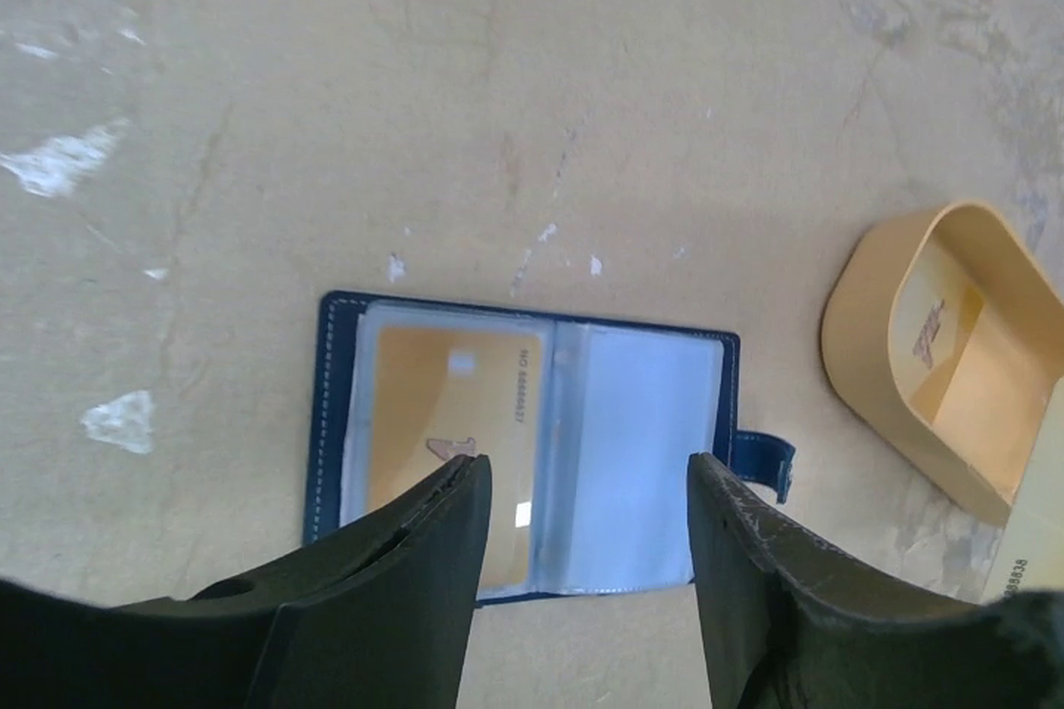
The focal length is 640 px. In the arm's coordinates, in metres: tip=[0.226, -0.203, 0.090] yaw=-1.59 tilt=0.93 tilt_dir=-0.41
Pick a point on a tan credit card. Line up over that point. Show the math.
Tan credit card: pixel (455, 375)
Going straight down, the gripper lands at: (499, 436)
Gap right in the picture ≈ -0.014 m
Gap up in the picture ≈ 0.021 m
Picture right, in the arm's axes = (cos(yaw), sin(yaw)) = (cos(-1.59), sin(-1.59)) = (-0.019, -1.000)
Picture up, in the arm's axes = (-sin(yaw), cos(yaw)) = (1.000, -0.019)
Move = gap right · picture right + gap up · picture up = -0.014 · (-0.019, -1.000) + 0.021 · (1.000, -0.019) = (0.021, 0.014) m
Goal = tip + move = (0.226, -0.203) + (0.021, 0.014) = (0.247, -0.189) m
Length of the move = √(0.021² + 0.014²) = 0.025 m
Already lined up (within 0.02 m)? 0.025 ≥ 0.02, so no
